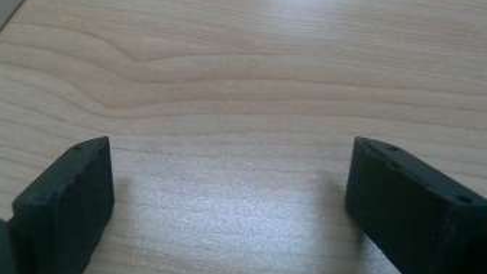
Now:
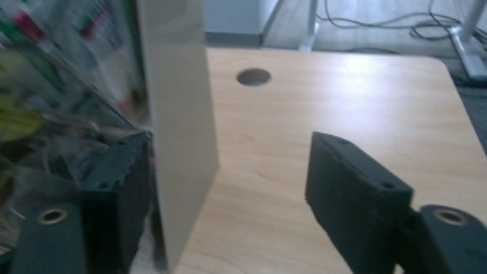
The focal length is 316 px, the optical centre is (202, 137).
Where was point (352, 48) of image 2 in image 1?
out of view
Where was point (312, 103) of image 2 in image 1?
out of view
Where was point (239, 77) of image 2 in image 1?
out of view
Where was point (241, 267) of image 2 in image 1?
[112, 39]
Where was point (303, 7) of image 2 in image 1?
out of view
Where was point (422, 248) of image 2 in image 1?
on the gripper
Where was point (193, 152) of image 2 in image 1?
out of view
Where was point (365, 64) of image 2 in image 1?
out of view
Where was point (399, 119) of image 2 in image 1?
out of view
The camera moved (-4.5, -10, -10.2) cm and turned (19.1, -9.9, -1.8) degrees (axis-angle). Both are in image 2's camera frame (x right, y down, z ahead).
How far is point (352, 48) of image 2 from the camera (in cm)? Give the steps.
Same point in image 1: out of view, so can't triangulate
Depth by eye ≈ 174.1 cm
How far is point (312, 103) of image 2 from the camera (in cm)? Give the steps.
Same point in image 1: out of view, so can't triangulate
Depth by eye ≈ 39.9 cm
